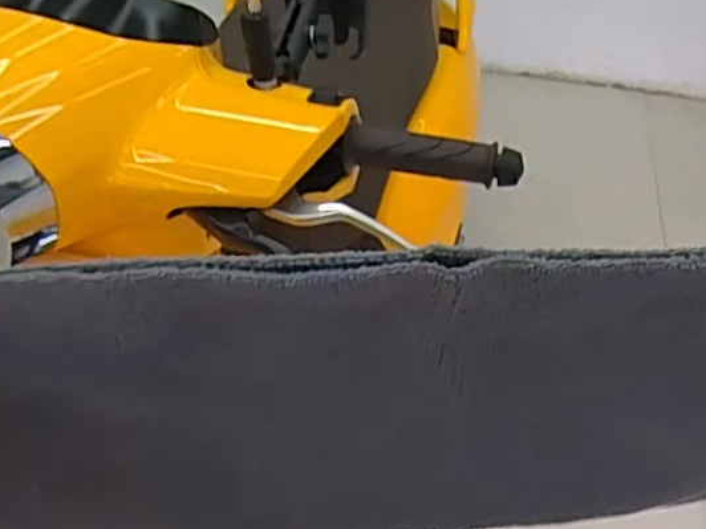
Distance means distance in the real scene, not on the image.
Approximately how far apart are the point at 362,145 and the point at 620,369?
0.345m

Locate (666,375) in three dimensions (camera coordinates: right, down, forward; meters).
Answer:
(0.119, 0.042, 0.282)

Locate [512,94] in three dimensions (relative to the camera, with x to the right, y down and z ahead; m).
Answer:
(0.542, -0.570, 2.570)

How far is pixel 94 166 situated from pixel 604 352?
1.321 ft

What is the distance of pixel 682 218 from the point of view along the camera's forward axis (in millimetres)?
2258

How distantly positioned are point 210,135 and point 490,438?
34.5cm

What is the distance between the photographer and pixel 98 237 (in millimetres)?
618

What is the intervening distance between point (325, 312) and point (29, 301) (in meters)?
0.089

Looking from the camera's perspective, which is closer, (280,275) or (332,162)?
(280,275)

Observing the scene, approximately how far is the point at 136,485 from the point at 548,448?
17.1 cm

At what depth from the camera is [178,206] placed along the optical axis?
1.940ft

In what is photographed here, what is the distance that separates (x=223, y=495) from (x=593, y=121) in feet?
7.990

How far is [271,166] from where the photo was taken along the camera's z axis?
58.3cm

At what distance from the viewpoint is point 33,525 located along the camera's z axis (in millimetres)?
331

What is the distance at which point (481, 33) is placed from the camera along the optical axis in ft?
8.131

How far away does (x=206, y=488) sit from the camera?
32.9 cm

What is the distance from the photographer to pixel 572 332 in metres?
0.273

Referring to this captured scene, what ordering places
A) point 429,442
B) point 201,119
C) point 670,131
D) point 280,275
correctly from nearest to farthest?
point 280,275 → point 429,442 → point 201,119 → point 670,131

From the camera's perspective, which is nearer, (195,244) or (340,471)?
(340,471)

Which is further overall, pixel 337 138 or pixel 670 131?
pixel 670 131

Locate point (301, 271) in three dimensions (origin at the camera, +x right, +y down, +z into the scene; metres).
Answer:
(-0.014, 0.002, 0.231)

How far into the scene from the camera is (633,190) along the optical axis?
2.547 meters

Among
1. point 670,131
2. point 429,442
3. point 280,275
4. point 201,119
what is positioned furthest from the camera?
point 670,131
